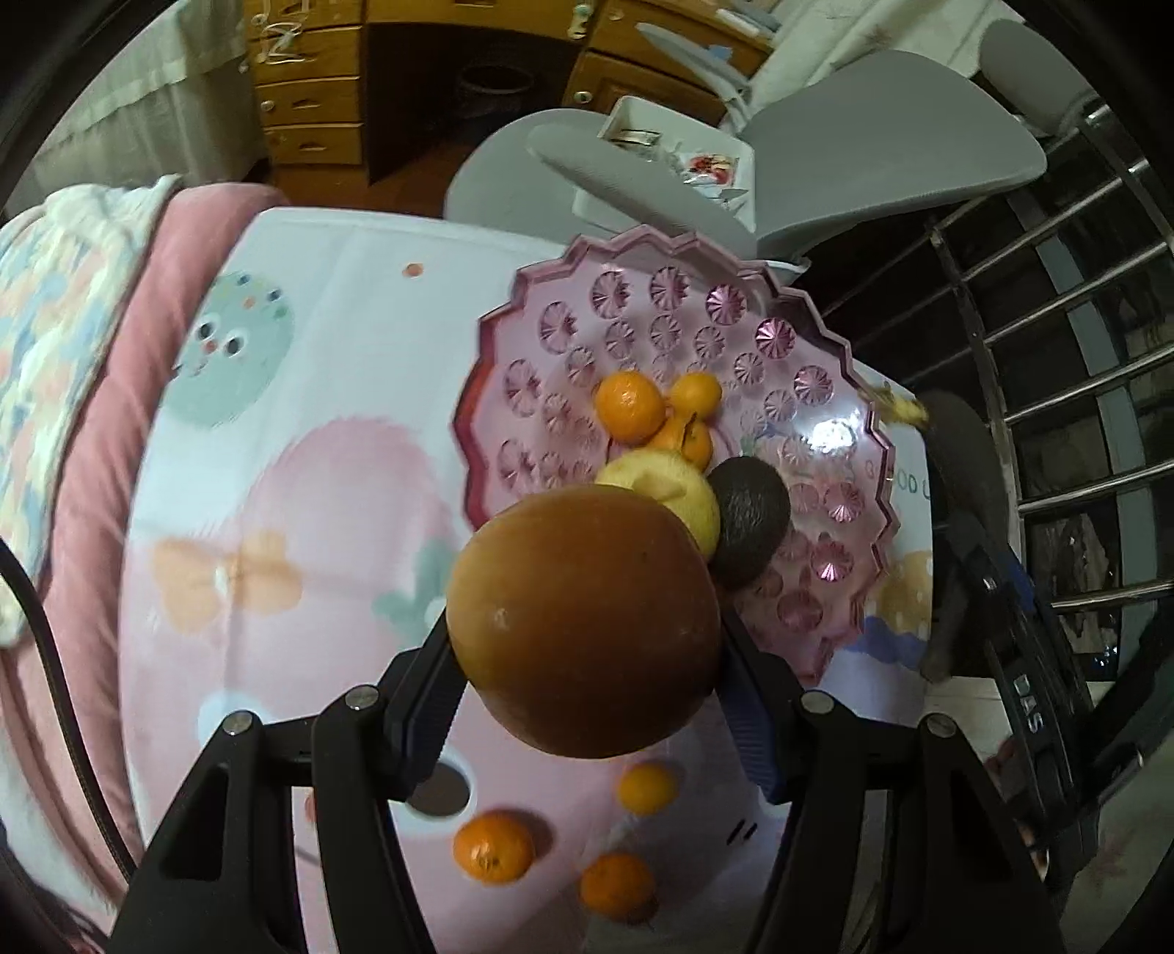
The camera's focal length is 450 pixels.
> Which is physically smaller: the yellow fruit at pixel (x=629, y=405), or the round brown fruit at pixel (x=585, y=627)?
yellow fruit
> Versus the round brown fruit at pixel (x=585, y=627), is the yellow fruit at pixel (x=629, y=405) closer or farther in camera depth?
farther
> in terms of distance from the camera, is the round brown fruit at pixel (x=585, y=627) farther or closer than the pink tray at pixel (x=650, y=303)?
closer
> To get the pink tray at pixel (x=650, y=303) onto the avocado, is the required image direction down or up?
down
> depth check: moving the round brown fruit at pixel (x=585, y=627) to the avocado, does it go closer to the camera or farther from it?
farther
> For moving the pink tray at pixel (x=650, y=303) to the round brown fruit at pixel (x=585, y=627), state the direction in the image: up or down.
down
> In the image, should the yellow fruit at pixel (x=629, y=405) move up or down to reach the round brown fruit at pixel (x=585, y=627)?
down
